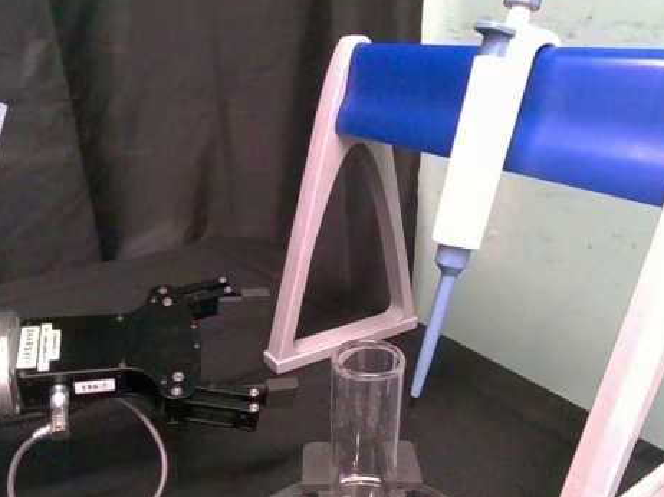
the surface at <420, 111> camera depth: 38.3 centimeters
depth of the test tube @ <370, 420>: 13.5 centimeters
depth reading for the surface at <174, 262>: 71.5 centimeters
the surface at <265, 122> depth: 77.6 centimeters
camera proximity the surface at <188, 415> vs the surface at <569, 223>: the surface at <188, 415>
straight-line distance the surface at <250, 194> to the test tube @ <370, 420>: 68.8 centimeters
